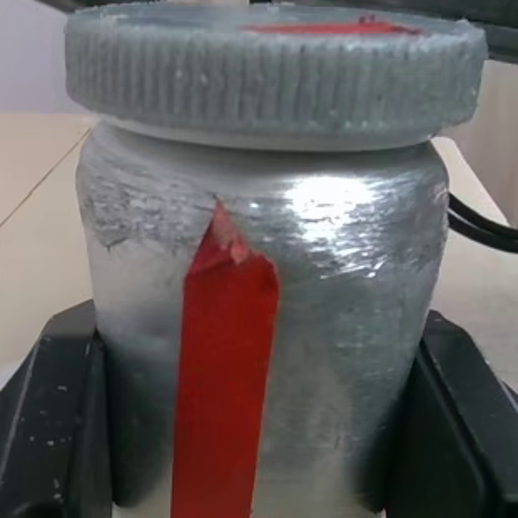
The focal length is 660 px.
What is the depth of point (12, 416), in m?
0.068
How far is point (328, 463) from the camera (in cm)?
7.3
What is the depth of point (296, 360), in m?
0.066
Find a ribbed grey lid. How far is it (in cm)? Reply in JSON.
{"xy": [316, 74], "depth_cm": 5.7}
